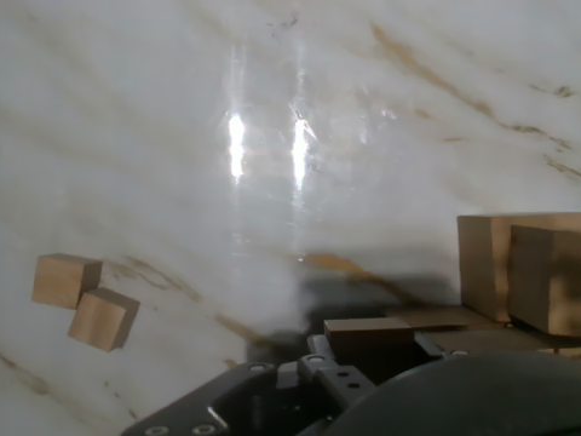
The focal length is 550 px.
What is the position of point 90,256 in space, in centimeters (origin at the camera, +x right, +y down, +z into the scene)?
(-13.7, 2.6, 37.1)

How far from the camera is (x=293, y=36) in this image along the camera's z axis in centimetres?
36.5

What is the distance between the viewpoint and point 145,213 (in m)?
0.369

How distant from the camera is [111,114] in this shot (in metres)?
0.369

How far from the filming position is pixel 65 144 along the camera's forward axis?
1.213 feet

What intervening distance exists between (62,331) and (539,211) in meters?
0.328

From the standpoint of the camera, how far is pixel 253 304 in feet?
1.209

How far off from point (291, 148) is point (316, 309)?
10.9cm

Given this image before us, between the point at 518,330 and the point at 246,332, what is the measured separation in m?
0.170

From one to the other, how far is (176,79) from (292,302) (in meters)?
0.169

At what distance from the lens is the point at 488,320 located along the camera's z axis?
0.312 meters

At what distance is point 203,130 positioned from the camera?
368mm

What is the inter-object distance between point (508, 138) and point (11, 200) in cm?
33.6

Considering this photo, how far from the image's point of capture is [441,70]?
36.3 centimetres

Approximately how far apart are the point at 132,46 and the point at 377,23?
164 mm

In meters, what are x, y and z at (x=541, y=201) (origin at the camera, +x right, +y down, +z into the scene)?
(0.163, -0.011, 0.362)

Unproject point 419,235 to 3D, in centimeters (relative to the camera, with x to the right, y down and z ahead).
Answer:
(8.5, 1.2, 36.5)

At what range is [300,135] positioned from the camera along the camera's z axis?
1.201ft
